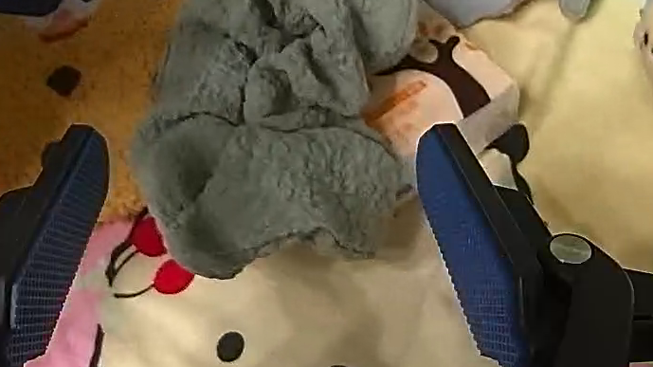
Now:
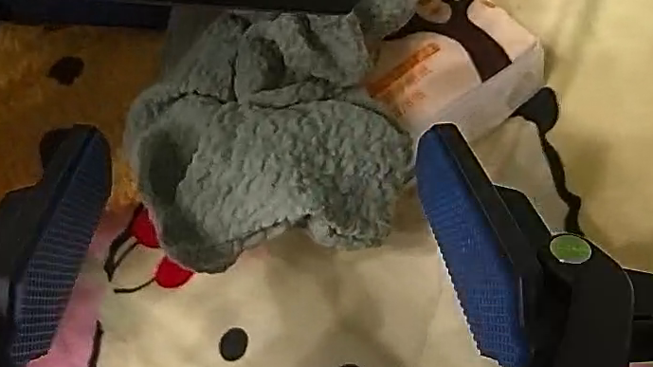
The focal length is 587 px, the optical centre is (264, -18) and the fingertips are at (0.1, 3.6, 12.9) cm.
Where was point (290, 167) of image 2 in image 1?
[303, 184]
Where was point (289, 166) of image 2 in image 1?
[302, 183]
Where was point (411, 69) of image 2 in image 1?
[401, 103]
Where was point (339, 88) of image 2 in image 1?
[340, 117]
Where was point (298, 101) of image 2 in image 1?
[303, 127]
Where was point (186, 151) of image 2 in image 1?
[201, 166]
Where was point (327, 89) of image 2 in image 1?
[329, 117]
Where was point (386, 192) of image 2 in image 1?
[381, 210]
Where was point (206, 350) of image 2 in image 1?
[203, 351]
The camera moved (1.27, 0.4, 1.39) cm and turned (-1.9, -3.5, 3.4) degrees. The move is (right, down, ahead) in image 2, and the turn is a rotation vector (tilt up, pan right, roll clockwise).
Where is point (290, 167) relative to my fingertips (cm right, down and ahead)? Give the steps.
Match in image 1: (303, 184)
Lens distortion: small
Corrected for the turn = (303, 184) rotated by (1.9, 3.5, -3.4) degrees = (350, 160)
Shift in x = 350 - 290 = 60 px
Pixels from centre = 350 - 264 = 86 px
Depth = (focal length * move right - pixels from centre * move ahead) / shift = (587 * 1.27 - 86 * 1.39) / 60 = (745.49 - 119.54) / 60 = 625.95 / 60 = 10.4 cm
Right of the camera = (x - centre x) * depth / focal length = (290 - 264) * 10.4 / 587 = 0.5 cm
Down from the camera = (y - centre y) * depth / focal length = (167 - (-18)) * 10.4 / 587 = 3.3 cm
From the fingertips = (right, down, depth) - fingertips = (0.5, 3.3, 10.4) - (0.1, 3.6, 12.9) = (0.4, -0.3, -2.5) cm
If I closed now, would that point be between the fingertips? yes
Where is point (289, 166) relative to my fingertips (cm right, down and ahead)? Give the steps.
Match in image 1: (302, 183)
Lens distortion: small
Corrected for the turn = (302, 183) rotated by (1.9, 3.5, -3.4) degrees = (349, 159)
Shift in x = 349 - 289 = 60 px
Pixels from centre = 349 - 264 = 85 px
Depth = (focal length * move right - pixels from centre * move ahead) / shift = (587 * 1.27 - 85 * 1.39) / 60 = (745.49 - 118.15) / 60 = 627.34 / 60 = 10.5 cm
Right of the camera = (x - centre x) * depth / focal length = (289 - 264) * 10.5 / 587 = 0.4 cm
Down from the camera = (y - centre y) * depth / focal length = (166 - (-18)) * 10.5 / 587 = 3.3 cm
From the fingertips = (right, down, depth) - fingertips = (0.4, 3.3, 10.5) - (0.1, 3.6, 12.9) = (0.3, -0.3, -2.4) cm
If I closed now, would that point be between the fingertips? yes
